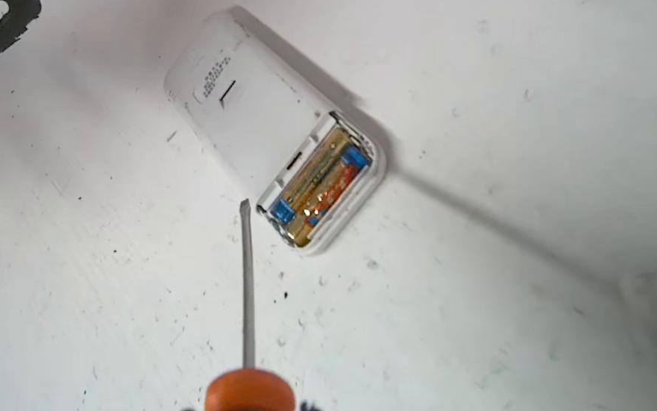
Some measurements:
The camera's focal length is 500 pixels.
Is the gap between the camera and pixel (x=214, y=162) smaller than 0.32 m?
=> yes
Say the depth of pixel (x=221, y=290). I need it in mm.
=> Pixel (x=221, y=290) lies at roughly 229 mm from the camera.
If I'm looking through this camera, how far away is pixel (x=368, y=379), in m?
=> The camera sees pixel (x=368, y=379) at a depth of 0.191 m.
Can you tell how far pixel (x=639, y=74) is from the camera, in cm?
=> Pixel (x=639, y=74) has a depth from the camera of 17.1 cm.
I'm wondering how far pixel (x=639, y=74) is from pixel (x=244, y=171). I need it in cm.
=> Measured in 3D, the distance from pixel (x=244, y=171) to pixel (x=639, y=74) is 14.4 cm.
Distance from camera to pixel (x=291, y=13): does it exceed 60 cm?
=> no
